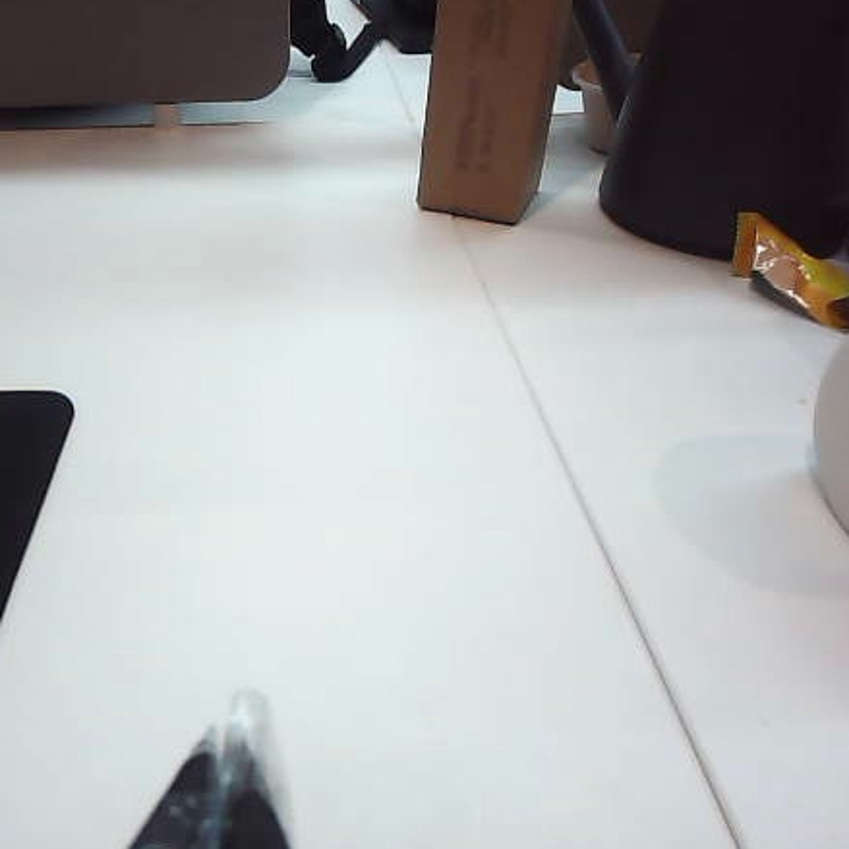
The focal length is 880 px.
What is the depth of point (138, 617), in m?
0.290
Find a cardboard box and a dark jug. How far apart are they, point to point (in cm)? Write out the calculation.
Cardboard box: pixel (499, 80), depth ≈ 51.1 cm
Dark jug: pixel (747, 103), depth ≈ 46.5 cm
Difference in the image plane ≈ 12.4 cm
Depth difference = 51.1 - 46.5 = 4.6 cm
Distance = √(difference in the image plane² + depth difference²) = √(12.4² + 4.6²) = 13.2 cm
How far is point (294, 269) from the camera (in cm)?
50.3
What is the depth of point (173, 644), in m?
0.280
